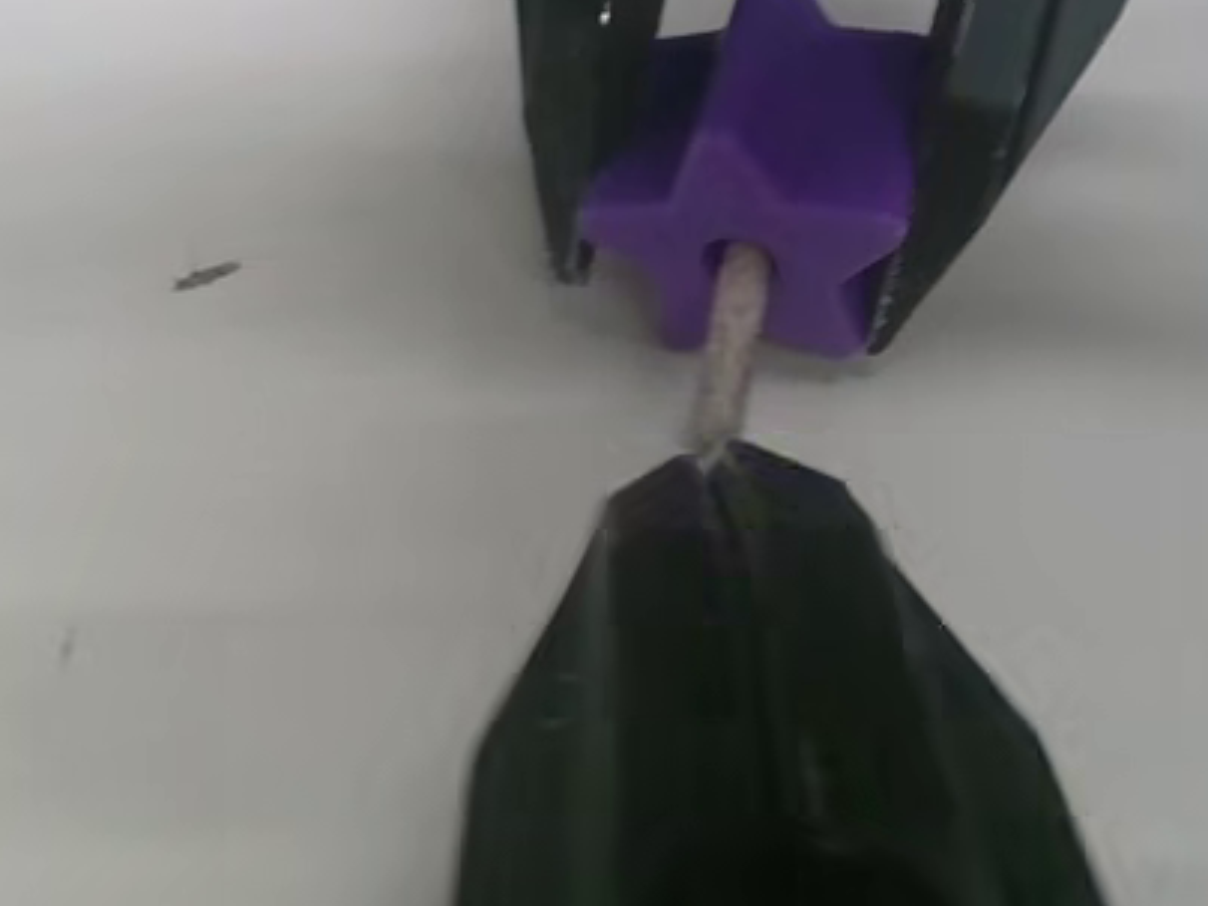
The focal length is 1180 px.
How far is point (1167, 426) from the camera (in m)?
0.125
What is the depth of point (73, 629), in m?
0.112
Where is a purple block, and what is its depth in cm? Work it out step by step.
Location: (760, 177)
Endpoints: (647, 113), (907, 236)
Apparent size = √((907 - 647)² + (236 - 113)²) = 288 px
Actual size ≈ 2.8 cm
Depth = focal length × actual size / apparent size = 1180 × 2.8 / 288 = 11.5 cm
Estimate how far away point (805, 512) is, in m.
0.079
